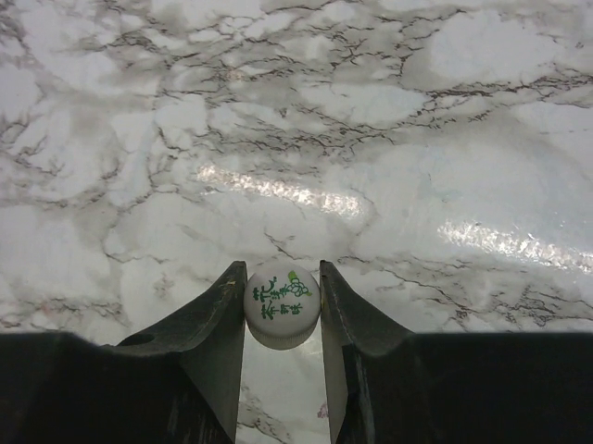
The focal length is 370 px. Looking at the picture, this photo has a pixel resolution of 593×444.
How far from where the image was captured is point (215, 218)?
23.9cm

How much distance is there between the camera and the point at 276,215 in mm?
227

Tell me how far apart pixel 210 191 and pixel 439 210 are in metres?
0.143

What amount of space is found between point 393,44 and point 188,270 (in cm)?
19.1

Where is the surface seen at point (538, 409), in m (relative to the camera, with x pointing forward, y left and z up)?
(0.030, -0.020, -0.016)

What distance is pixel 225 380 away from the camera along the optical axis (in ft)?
0.327

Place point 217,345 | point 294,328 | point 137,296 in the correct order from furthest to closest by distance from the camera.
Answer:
point 137,296, point 294,328, point 217,345

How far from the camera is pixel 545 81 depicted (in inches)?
7.55

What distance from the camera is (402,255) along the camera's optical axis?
20.4cm

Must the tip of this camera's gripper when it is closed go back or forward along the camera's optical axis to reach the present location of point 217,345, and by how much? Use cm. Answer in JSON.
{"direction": "back", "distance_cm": 5.8}

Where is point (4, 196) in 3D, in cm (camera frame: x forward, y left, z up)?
(29.5, 24.2, 2.3)

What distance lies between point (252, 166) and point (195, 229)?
57mm

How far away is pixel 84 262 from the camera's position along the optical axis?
10.46 inches

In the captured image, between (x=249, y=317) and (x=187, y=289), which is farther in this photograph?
(x=187, y=289)

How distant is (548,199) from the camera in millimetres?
186

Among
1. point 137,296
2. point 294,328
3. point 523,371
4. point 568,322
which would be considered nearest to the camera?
point 523,371

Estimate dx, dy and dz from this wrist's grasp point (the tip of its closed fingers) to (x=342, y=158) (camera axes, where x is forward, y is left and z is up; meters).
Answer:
(0.070, -0.032, 0.059)

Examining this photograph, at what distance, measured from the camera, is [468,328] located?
0.192 metres

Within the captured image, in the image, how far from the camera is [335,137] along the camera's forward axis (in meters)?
0.221

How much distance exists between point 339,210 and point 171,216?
11.5cm

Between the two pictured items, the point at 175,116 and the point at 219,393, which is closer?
the point at 219,393

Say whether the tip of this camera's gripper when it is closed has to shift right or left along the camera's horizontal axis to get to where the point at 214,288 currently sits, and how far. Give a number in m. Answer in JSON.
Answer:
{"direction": "left", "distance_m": 0.020}

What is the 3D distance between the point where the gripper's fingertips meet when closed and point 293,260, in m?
0.073

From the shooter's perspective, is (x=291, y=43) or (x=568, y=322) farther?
(x=291, y=43)

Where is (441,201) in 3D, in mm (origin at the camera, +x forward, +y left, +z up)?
(201, -79, 13)

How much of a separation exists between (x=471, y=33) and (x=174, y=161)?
20.1 centimetres

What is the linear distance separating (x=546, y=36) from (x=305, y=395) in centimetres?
24.1
